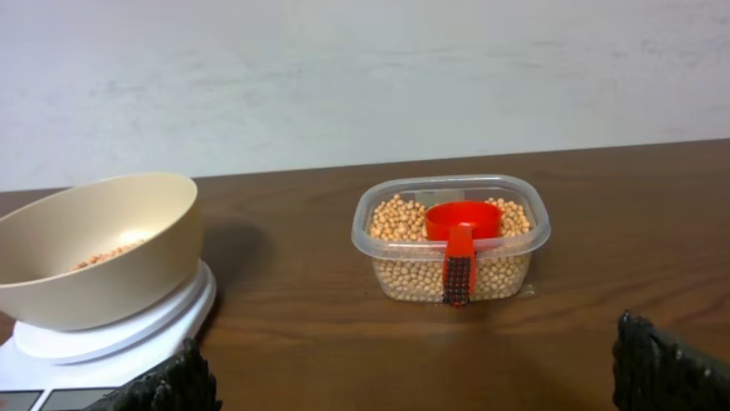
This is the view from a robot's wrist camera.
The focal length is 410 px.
Sideways, where's the scoop @ x=460, y=221 compared to the fingertips?
a. 2 in left
b. 2 in right

b.

Sideways, where's the scale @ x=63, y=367 compared to the fingertips?
a. 10 in left
b. 10 in right

a.

Sideways, where's the bowl @ x=107, y=214 compared to the fingertips?
a. 11 in left
b. 11 in right

a.

Going 23 in along the direction the fingers point: short of the bowl @ x=107, y=214 still?
a. No
b. Yes

a.

Looking at this photo, what's the depth of the scoop @ x=460, y=221?
a. 14 in
b. 7 in
c. 27 in
d. 53 in

a.

How far in front of the tool tip does the scale sit along the approach axis, ignoring sideways offset?
a. 6 in
b. 3 in
c. 2 in
d. 1 in

a.

